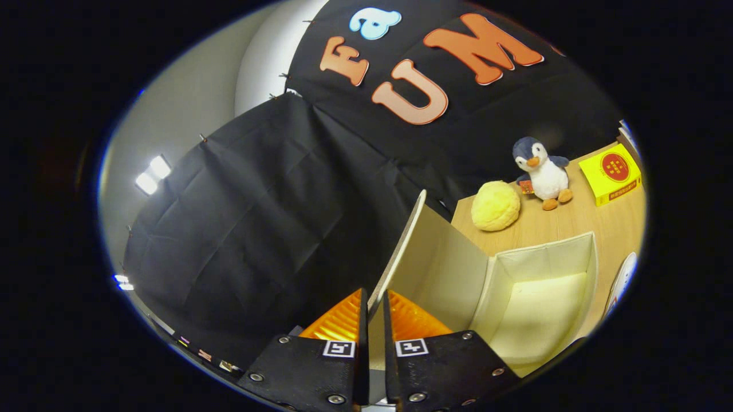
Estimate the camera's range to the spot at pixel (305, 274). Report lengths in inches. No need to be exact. ~31 in
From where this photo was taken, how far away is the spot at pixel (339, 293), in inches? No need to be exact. ~34 in
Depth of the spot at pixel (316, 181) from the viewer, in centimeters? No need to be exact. ~91 cm
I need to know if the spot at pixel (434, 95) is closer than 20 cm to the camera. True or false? False
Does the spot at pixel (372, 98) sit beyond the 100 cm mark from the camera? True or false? False
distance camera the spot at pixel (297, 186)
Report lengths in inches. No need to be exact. ~34 in
